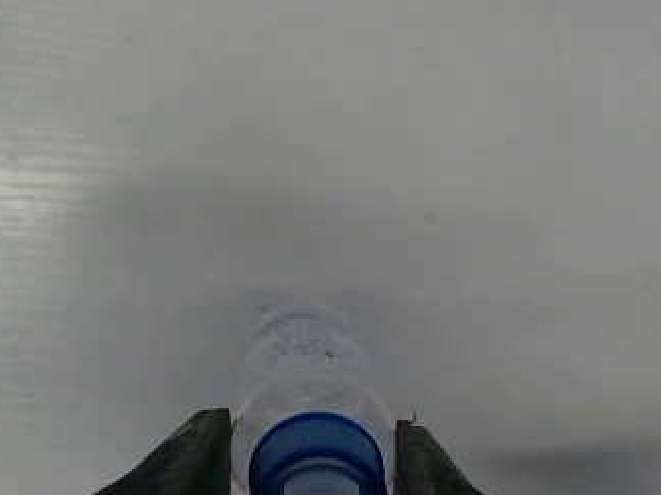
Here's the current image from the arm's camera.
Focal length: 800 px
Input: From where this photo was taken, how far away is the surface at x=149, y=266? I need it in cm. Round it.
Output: ~30 cm
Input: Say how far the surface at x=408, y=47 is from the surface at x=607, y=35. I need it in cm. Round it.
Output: ~9 cm
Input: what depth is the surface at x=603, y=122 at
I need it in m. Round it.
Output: ~0.35 m
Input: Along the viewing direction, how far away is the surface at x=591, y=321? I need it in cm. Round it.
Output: ~35 cm
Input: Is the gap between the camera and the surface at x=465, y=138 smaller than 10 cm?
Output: No
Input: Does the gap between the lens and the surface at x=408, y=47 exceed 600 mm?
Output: No
